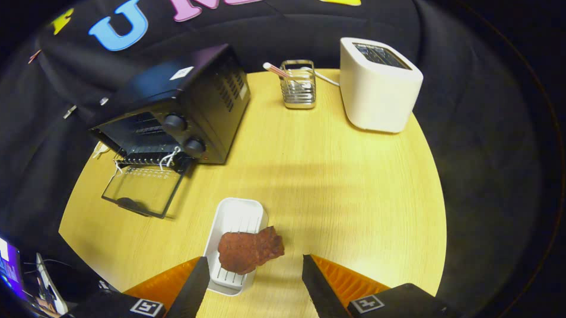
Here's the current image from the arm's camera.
**What's the depth of the white toaster located at (378,84) in this frame in mm? Return JSON.**
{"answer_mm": 261}

**Find which of the black toaster oven located at (175,112) and the white ribbed tray located at (238,215) lies farther from the camera. Return JSON.**
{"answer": "white ribbed tray"}

**depth of the point at (258,153)
Measure in mm. Return JSON.**
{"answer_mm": 384}

**The white ribbed tray located at (238,215) and the white toaster located at (378,84): distance in mm? Return JSON.**
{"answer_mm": 331}

**Depth-wise, how much farther is the point at (90,165) than the point at (269,154) in mm? Return JSON.**
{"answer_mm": 143}

**Along the viewing direction, how far away is the round wooden table located at (343,198) in mm? Return JSON.**
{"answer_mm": 298}

**distance from the black toaster oven located at (175,112) to the round wooden table located at (343,198) in mm? Return JSON.**
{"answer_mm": 298}

**200 mm — is the point at (280,221) closer than that to the camera? Return JSON.**
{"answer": false}

